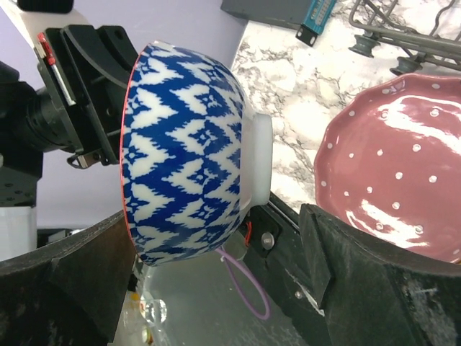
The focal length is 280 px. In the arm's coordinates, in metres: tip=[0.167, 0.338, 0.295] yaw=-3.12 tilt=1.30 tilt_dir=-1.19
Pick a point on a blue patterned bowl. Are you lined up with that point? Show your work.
Blue patterned bowl: at (196, 145)
Where the gripper would land if lowered vertically: (407, 227)
Error right in the image: about 0.037 m, ignoring height (the point only appears left of the landing spot because of the viewpoint)
Error up in the image: about 0.017 m
Image right, in the arm's axes = (cos(yaw), sin(yaw)) = (cos(-3.12), sin(-3.12)) = (-1.000, -0.022)
Image up, in the arm's axes = (-sin(yaw), cos(yaw)) = (0.022, -1.000)
Move = error right * image right + error up * image up = 0.037 * (-1.000, -0.022) + 0.017 * (0.022, -1.000) = (-0.037, -0.018) m
Target = tip + move = (0.167, 0.338) + (-0.037, -0.018) = (0.130, 0.320) m
Length of the move = sqrt((-0.037)^2 + (-0.018)^2) = 0.041 m
Lined up (within 0.02 m)? 0.041 >= 0.02, so no
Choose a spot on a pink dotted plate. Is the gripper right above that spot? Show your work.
Pink dotted plate: at (387, 165)
Where the gripper would land if lowered vertically: (407, 227)
Error right in the image: about -0.008 m
Error up in the image: about 0.067 m
Image right, in the arm's axes = (cos(yaw), sin(yaw)) = (cos(-3.12), sin(-3.12)) = (-1.000, -0.022)
Image up, in the arm's axes = (-sin(yaw), cos(yaw)) = (0.022, -1.000)
Move = error right * image right + error up * image up = -0.008 * (-1.000, -0.022) + 0.067 * (0.022, -1.000) = (0.009, -0.067) m
Target = tip + move = (0.167, 0.338) + (0.009, -0.067) = (0.176, 0.271) m
Length of the move = sqrt(0.009^2 + (-0.067)^2) = 0.068 m
Lined up (within 0.02 m)? 0.068 >= 0.02, so no
